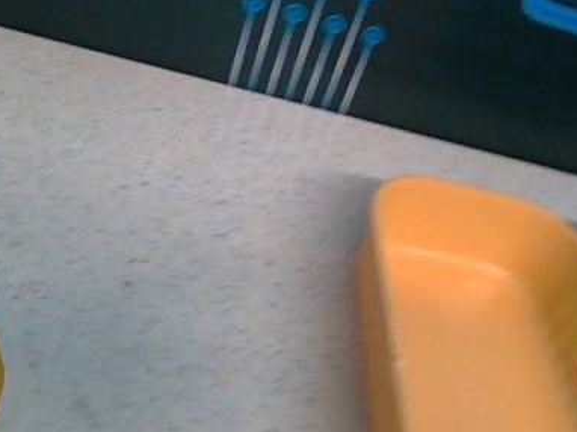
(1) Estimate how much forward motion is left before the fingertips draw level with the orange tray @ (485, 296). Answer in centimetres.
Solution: ~26.4cm
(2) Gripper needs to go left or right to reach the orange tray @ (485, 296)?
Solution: right
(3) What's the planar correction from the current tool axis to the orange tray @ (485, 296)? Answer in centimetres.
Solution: right by 14.2cm / down by 22.2cm
